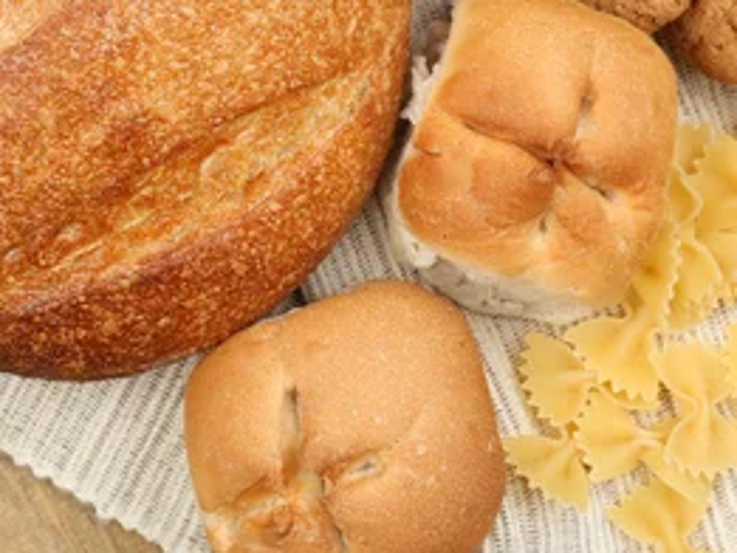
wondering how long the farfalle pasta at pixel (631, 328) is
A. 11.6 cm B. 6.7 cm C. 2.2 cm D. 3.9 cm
D
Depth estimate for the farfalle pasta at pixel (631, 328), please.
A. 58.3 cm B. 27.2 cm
A
